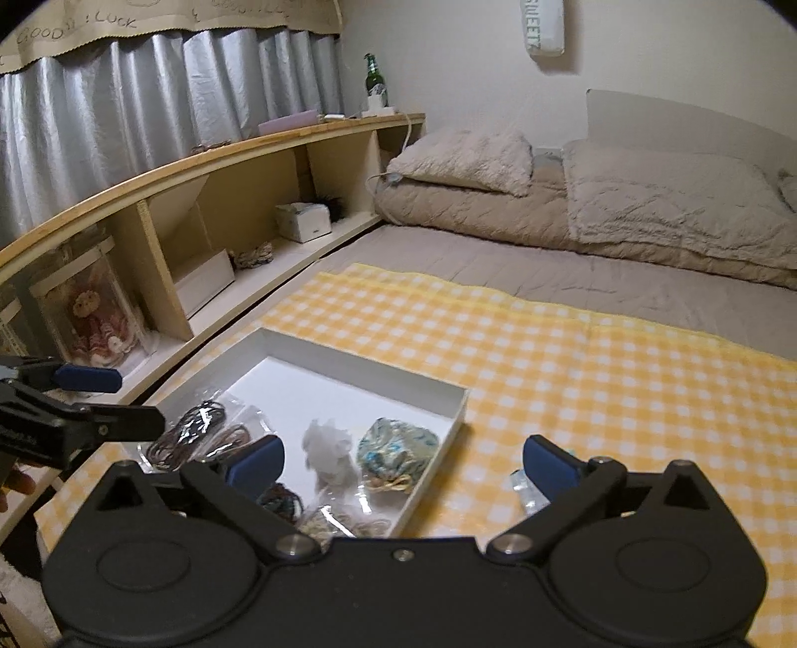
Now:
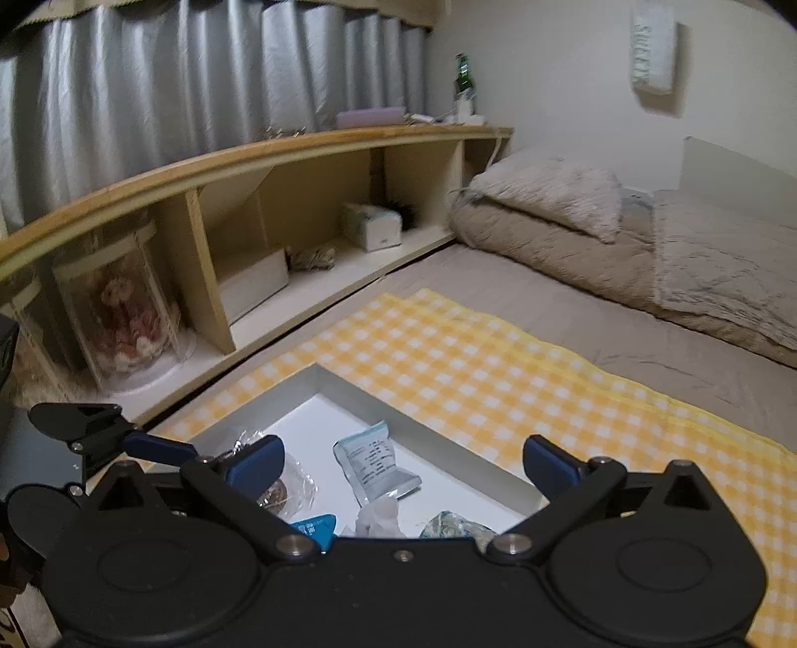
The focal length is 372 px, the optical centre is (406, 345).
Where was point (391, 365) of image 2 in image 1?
[329, 324]
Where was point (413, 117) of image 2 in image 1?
[326, 117]
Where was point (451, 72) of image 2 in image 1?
[361, 72]
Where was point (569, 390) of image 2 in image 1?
[492, 318]
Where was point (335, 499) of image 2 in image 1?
[289, 431]
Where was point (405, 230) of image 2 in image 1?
[335, 220]
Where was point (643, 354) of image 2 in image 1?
[564, 282]
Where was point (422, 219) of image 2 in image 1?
[350, 209]
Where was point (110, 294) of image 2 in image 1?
[81, 305]
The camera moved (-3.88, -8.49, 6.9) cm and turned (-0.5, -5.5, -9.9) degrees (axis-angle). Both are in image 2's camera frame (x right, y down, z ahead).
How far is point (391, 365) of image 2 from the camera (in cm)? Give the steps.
In image 1: (329, 324)
Lens distortion: small
With the camera's turn undone = (329, 324) rotated by (0.5, 5.5, 9.9) degrees = (370, 311)
Parallax in y = 311 - 365 = -54 px
Pixels from centre = 311 - 345 = -34 px
Depth = (focal length * move down - pixels from centre * move ahead) / parallax = (372 * (-8.49) - (-34) * 6.9) / (-54) = (-3158.28 - (-234.6)) / (-54) = -2923.68 / (-54) = 54.1 cm
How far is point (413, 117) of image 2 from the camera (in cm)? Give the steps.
In image 1: (326, 117)
Lens distortion: too large to triangulate
Depth: about 72.6 cm
